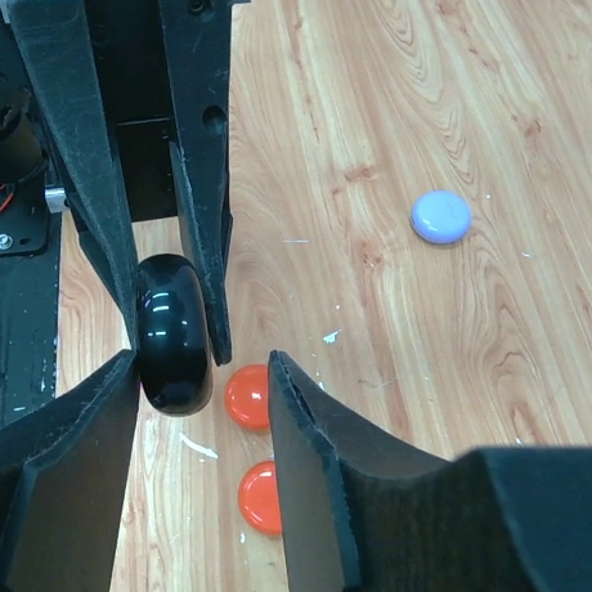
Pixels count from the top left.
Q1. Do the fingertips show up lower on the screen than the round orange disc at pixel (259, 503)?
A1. no

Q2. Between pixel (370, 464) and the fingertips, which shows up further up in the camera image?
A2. the fingertips

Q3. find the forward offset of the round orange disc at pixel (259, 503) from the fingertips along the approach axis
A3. approx. 3.3 cm

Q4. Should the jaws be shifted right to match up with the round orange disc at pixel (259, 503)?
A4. yes

